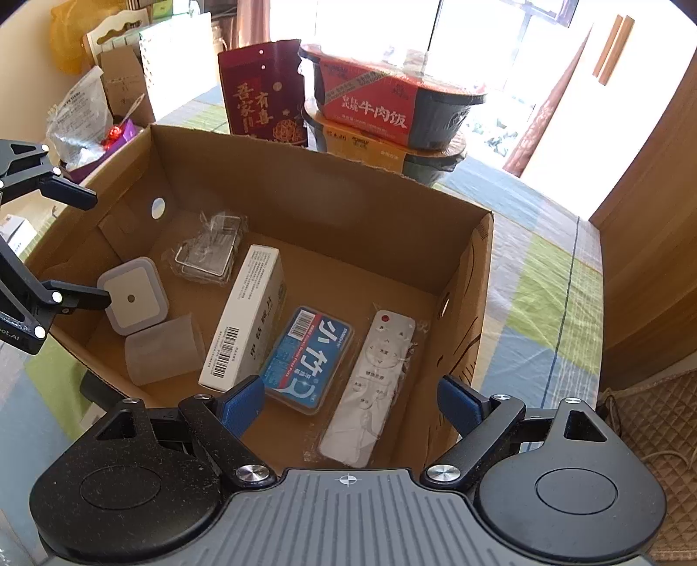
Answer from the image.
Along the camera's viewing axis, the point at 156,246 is 33.5 cm out.
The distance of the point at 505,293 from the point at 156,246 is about 41.5 cm.
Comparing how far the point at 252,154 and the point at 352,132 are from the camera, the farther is the point at 352,132.
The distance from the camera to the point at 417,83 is 23.8 cm.
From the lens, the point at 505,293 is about 35.0 cm away.
